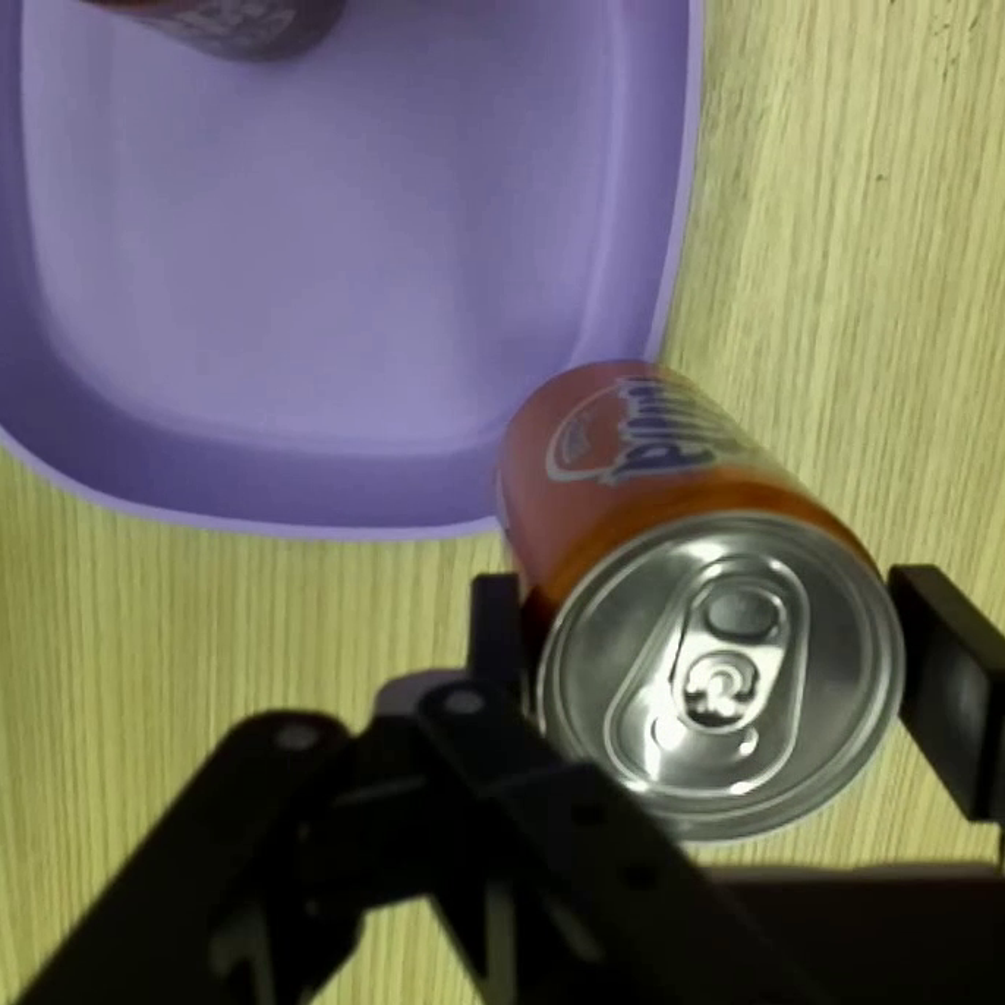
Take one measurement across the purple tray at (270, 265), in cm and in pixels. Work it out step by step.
Real size: about 12.1 cm
Edges: (294, 60), (294, 535)
Size in pixels = 535 - 60 = 475 px
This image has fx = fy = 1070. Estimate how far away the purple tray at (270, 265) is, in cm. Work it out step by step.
Distance from the camera = focal length * real size / size in pixels = 1070 * 12.1 / 475 = 27.3 cm
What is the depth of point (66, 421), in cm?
28.3
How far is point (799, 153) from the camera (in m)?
0.278
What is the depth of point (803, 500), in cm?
15.5
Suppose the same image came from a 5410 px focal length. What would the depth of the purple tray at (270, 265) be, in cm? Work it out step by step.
Distance from the camera = focal length * real size / size in pixels = 5410 * 12.1 / 475 = 137.8 cm
